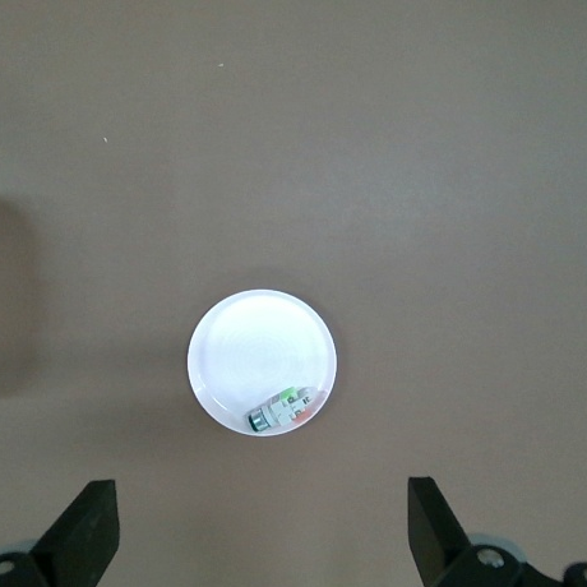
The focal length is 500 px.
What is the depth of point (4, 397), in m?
0.63
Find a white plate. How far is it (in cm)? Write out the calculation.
Position in the image: (259, 345)
Endpoints: (188, 363), (336, 363)
Apparent size = 336 - 188 = 148 px
Actual size: about 18.4 cm
Depth = focal length * actual size / apparent size = 500 * 18.4 / 148 = 62.2 cm
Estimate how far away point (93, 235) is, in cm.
61.1
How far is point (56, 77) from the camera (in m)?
0.59
